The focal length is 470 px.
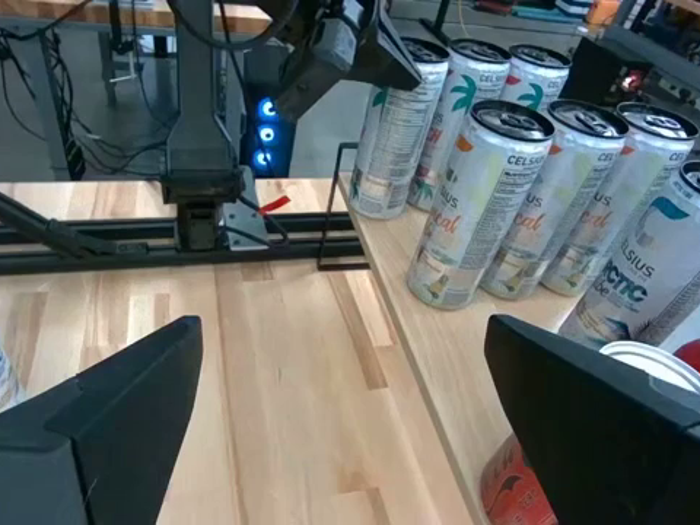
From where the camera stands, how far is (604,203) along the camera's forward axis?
0.370 meters

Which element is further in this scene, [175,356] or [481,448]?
[481,448]

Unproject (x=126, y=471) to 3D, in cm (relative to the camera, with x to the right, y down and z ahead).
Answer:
(-3.4, 3.2, 6.9)

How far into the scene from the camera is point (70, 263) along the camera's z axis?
0.526 meters

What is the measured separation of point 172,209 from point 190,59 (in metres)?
0.258

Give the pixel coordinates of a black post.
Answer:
(330, 204)

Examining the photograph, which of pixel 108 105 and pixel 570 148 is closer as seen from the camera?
pixel 570 148

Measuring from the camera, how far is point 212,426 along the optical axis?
43.3 centimetres

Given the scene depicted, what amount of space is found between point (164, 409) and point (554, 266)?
0.394 meters

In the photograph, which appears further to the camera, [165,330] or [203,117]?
[203,117]

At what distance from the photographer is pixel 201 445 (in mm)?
418

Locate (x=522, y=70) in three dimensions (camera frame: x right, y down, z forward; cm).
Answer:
(14.5, -16.3, 41.2)

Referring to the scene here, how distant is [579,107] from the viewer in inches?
13.64

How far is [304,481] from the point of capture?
413 mm

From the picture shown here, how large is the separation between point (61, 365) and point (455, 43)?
476mm

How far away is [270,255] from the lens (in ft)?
1.984

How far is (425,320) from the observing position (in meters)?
0.382

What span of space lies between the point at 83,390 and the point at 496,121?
0.970ft
